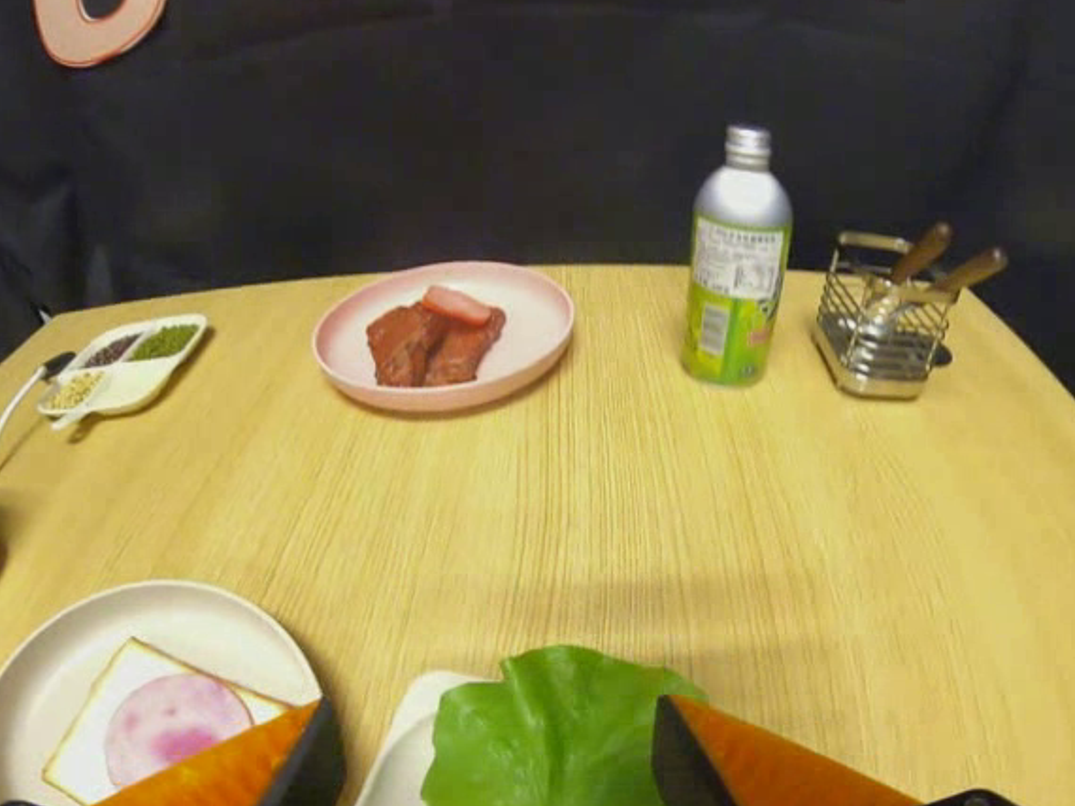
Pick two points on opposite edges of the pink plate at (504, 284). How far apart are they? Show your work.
Actual span ≈ 20.8 cm
Edge pixels: (317, 359), (574, 316)
Span in pixels = sqrt((574 - 317)^2 + (359 - 316)^2) = 261 px
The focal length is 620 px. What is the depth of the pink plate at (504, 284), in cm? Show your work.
Distance = focal length * actual span / span in pixels = 620 * 20.8 / 261 = 49.4 cm
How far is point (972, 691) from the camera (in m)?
0.22
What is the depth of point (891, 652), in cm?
24.8
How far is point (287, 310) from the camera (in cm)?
58.8
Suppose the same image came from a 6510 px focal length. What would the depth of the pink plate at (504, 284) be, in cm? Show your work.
Distance = focal length * actual span / span in pixels = 6510 * 20.8 / 261 = 518.8 cm
